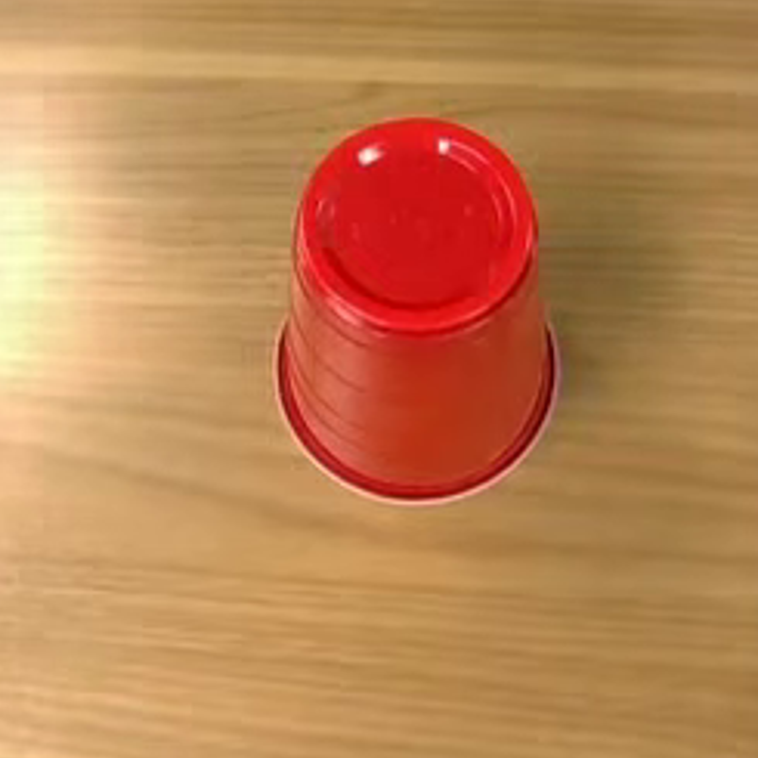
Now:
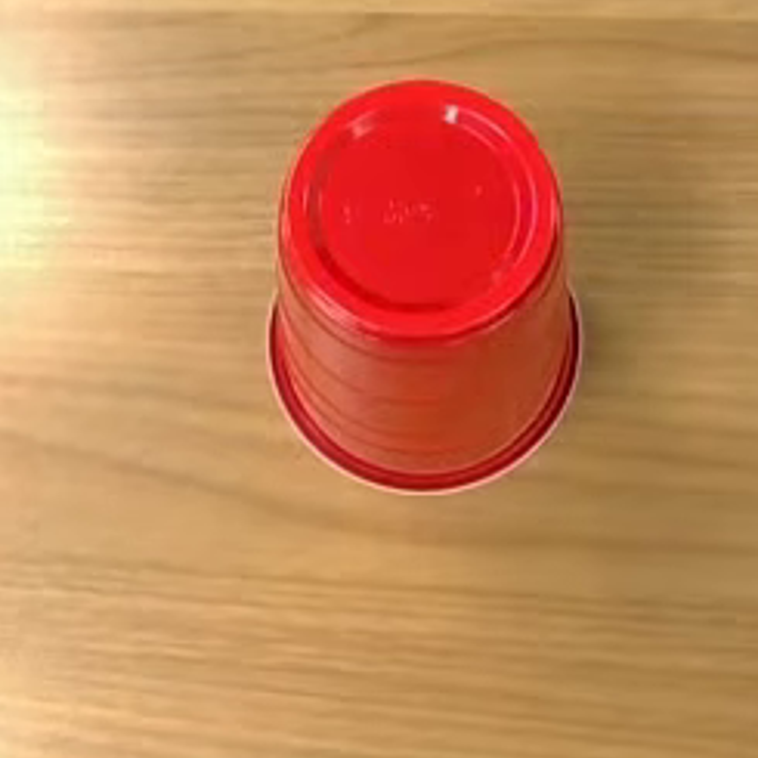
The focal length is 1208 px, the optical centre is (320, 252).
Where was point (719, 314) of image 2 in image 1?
[679, 346]
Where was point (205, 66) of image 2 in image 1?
[221, 126]
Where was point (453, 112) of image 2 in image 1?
[445, 145]
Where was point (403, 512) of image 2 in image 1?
[396, 519]
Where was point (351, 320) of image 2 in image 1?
[357, 316]
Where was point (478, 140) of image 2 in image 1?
[466, 168]
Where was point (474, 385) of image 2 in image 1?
[461, 384]
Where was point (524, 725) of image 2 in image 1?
[505, 713]
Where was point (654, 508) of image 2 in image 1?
[622, 518]
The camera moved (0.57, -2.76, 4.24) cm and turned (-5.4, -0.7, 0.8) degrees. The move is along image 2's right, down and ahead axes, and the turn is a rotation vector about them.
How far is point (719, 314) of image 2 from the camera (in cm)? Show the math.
Match in image 1: (679, 346)
Lens distortion: small
Without the rotation = (679, 346) rotated by (5.4, 0.7, -0.8) degrees = (695, 227)
Parallax in y = 227 - 314 = -87 px
Pixels from centre = 227 - 252 = -25 px
Depth = (focal length * move down - pixels from centre * move ahead) / parallax = (1208 * (-2.76) - (-25) * 4.24) / (-87) = (-3334.08 - (-106)) / (-87) = -3228.08 / (-87) = 37.1 cm
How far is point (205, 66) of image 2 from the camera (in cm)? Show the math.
Match in image 1: (221, 126)
Lens distortion: small
Without the rotation = (221, 126) rotated by (5.4, 0.7, -0.8) degrees = (232, 11)
Parallax in y = 11 - 66 = -55 px
Pixels from centre = 11 - 252 = -241 px
Depth = (focal length * move down - pixels from centre * move ahead) / parallax = (1208 * (-2.76) - (-241) * 4.24) / (-55) = (-3334.08 - (-1021.84)) / (-55) = -2312.24 / (-55) = 42.0 cm
